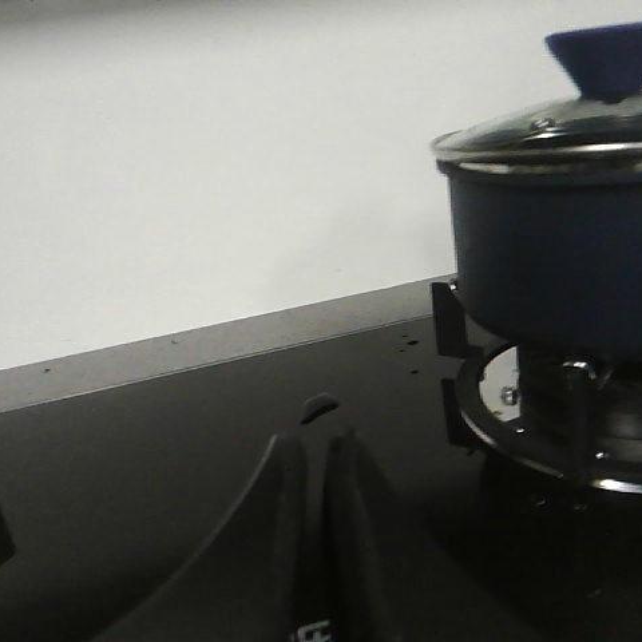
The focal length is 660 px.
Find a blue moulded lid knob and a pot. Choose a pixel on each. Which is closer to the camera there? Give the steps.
Blue moulded lid knob: at (609, 60), depth ~ 29.4 cm
Pot: at (598, 203), depth ~ 25.6 cm
Compare the depths: 25.6 < 29.4
Answer: pot
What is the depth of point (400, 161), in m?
0.567
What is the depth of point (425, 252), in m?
0.598
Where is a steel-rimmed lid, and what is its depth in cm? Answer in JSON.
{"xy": [621, 127], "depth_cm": 26.6}
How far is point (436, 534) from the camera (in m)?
0.284
